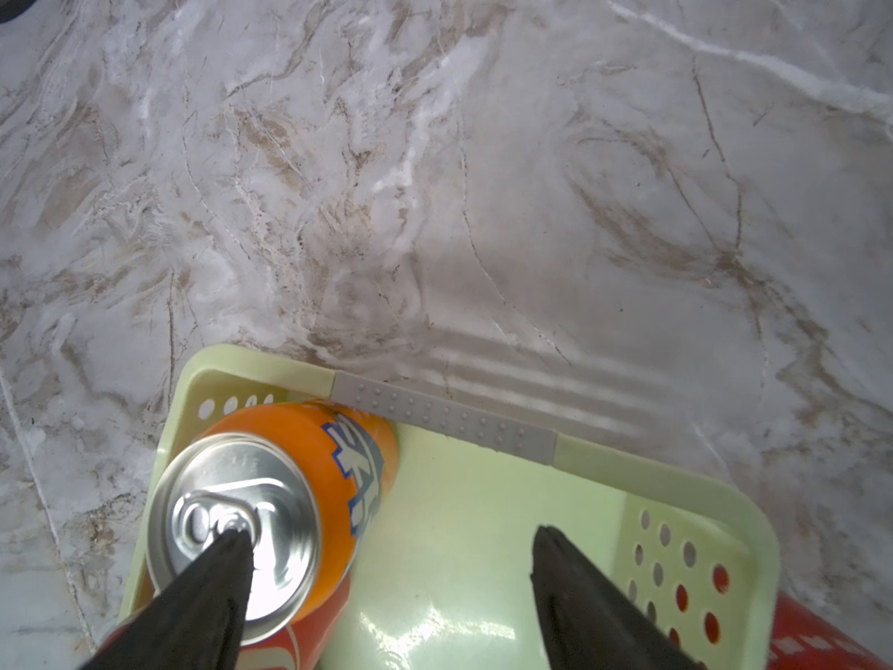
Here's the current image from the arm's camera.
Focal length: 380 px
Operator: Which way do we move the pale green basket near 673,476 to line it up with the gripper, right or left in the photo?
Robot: left
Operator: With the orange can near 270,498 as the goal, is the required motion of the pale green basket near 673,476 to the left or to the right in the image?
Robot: left
